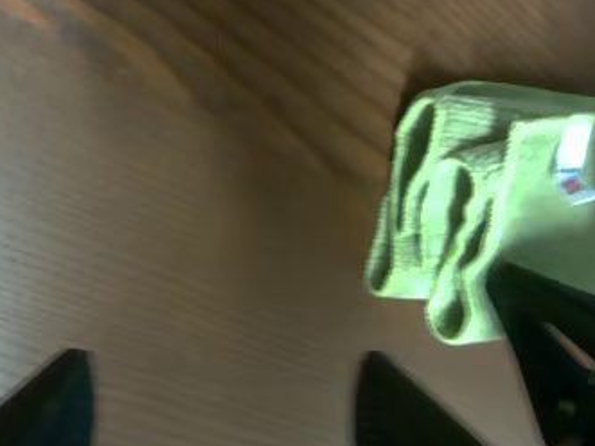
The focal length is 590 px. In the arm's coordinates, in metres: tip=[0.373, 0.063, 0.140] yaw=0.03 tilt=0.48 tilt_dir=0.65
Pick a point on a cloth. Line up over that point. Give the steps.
Cloth: pixel (523, 160)
Where the gripper would land: (68, 190)
Offset right in the image ~ 0.189 m
Offset up in the image ~ 0.010 m
Image right, in the arm's axes = (cos(yaw), sin(yaw)) = (cos(0.03), sin(0.03)) = (1.000, 0.030)
Image up, in the arm's axes = (-sin(yaw), cos(yaw)) = (-0.030, 1.000)
Move = offset right * image right + offset up * image up = 0.189 * (1.000, 0.030) + 0.010 * (-0.030, 1.000) = (0.189, 0.016) m
Target = tip + move = (0.373, 0.063) + (0.189, 0.016) = (0.562, 0.079) m
Length of the move = sqrt(0.189**2 + 0.016**2) = 0.190 m
Lined up before moving (within 0.02 m)? 0.190 >= 0.02, so no
